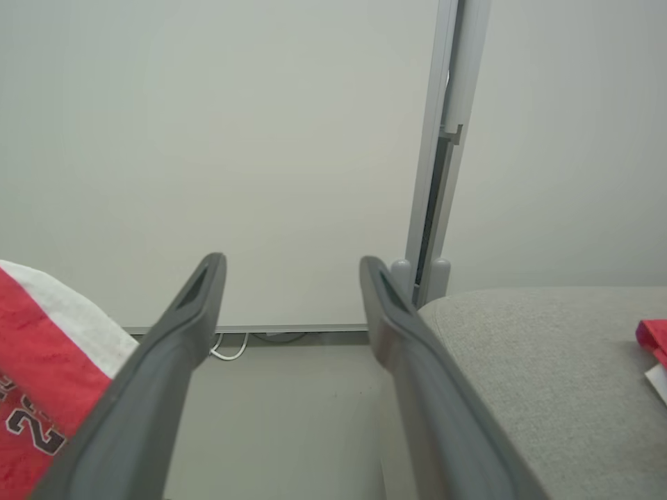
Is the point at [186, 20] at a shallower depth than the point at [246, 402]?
Yes
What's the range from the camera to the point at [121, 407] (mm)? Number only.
57
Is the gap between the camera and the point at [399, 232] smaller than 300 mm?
No
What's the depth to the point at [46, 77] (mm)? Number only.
485
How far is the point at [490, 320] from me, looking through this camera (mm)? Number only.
368
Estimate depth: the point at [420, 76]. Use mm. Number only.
555
